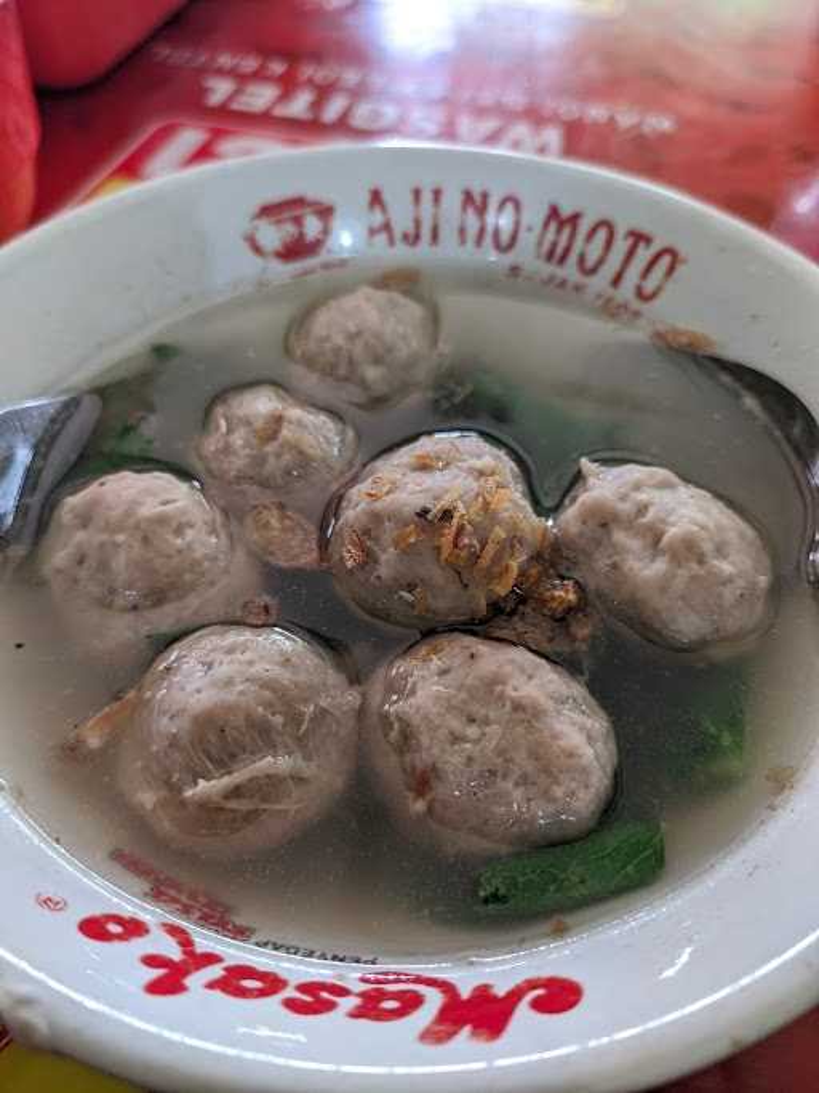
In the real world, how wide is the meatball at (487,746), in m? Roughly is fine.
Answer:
Around 0.04 m, I'd say.
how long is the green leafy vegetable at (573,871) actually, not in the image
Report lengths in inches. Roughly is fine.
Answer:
Best guess, 1 in.
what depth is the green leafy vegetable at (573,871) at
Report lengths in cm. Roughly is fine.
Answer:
The green leafy vegetable at (573,871) sits about 21 cm away.
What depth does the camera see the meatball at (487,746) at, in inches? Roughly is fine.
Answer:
Maybe 8 in.
